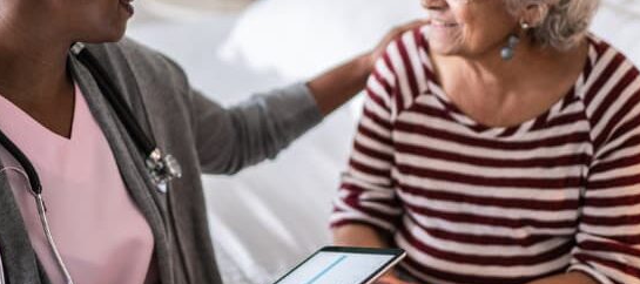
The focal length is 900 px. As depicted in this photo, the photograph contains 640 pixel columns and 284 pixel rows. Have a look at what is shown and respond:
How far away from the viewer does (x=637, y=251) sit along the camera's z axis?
4.24 ft

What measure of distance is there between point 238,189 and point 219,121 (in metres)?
0.43

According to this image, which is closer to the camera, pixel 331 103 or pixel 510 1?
pixel 510 1

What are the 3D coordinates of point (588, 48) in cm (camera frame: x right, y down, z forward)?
(41, -14, 138)

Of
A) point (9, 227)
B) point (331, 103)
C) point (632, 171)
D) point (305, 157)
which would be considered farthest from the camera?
point (305, 157)

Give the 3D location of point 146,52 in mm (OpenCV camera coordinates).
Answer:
(-264, -137, 1364)

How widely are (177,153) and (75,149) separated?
216 mm

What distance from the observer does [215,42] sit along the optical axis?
2.55 m

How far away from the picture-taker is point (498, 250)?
4.48 ft

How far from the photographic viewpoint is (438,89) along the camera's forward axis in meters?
1.40

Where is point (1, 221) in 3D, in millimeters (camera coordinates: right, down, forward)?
(-373, 93, 1053)

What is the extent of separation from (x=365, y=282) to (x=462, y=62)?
20.1 inches

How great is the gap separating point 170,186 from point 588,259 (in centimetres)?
61

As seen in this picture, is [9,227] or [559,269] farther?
[559,269]

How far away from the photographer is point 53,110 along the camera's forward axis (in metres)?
1.17

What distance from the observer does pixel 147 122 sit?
1289 millimetres

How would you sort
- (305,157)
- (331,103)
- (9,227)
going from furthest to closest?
(305,157)
(331,103)
(9,227)

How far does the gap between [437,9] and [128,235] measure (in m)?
0.56

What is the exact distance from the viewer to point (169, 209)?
130 cm

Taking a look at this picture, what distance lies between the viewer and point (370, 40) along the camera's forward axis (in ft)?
6.85

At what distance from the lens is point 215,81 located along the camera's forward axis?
89.8 inches

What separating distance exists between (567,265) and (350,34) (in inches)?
36.5
